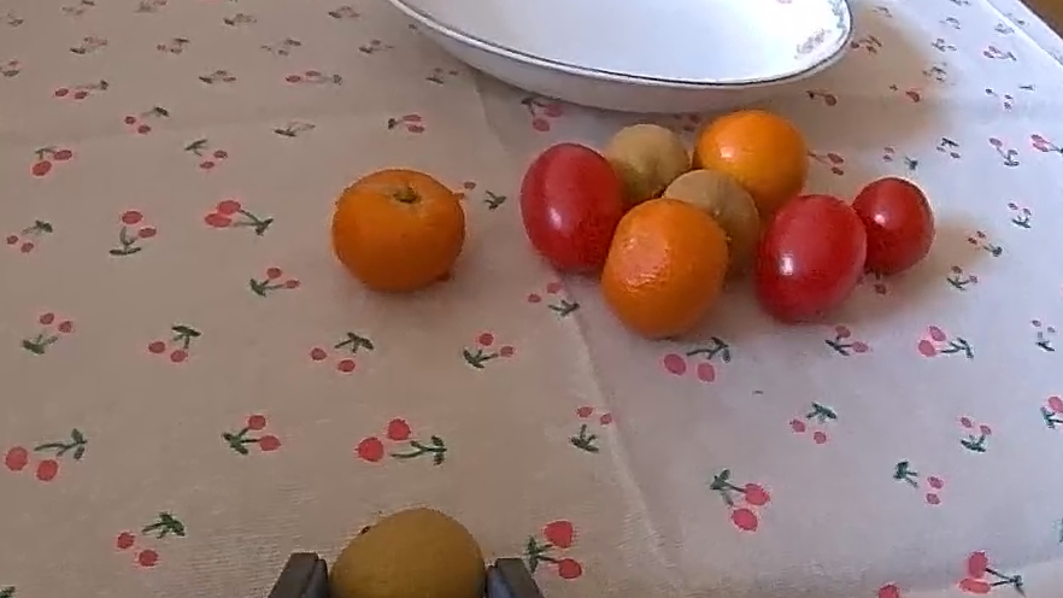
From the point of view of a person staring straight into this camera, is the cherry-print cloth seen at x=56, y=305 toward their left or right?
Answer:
right
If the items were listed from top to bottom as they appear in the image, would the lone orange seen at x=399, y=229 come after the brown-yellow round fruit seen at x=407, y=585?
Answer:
no
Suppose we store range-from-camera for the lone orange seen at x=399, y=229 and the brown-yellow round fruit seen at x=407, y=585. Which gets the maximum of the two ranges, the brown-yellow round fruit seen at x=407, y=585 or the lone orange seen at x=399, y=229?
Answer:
the lone orange
